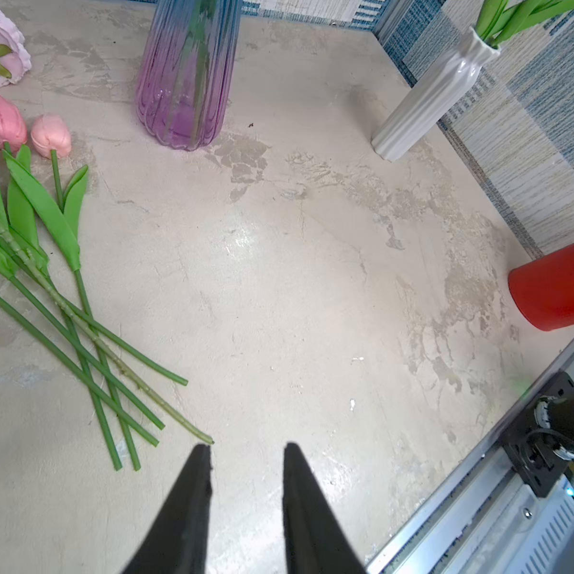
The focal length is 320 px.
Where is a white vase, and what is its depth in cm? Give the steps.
Location: (451, 74)
Edges: (417, 81), (447, 110)
Span in pixels = √((447 − 417)² + (110 − 81)²) = 42 px
Physical span ≈ 5.7 cm
Distance from the camera = focal length × physical span / span in pixels = 320 × 5.7 / 42 = 43.4 cm
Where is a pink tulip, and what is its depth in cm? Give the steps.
Location: (49, 128)
Edges: (50, 113), (51, 149)
Span in pixels = √((51 − 50)² + (149 − 113)²) = 36 px
Physical span ≈ 3.4 cm
Distance from the camera = focal length × physical span / span in pixels = 320 × 3.4 / 36 = 30.2 cm
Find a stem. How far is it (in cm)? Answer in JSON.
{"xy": [14, 314], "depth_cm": 25.9}
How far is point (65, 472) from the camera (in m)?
0.24
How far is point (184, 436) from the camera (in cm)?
27.2
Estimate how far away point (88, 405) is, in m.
0.26
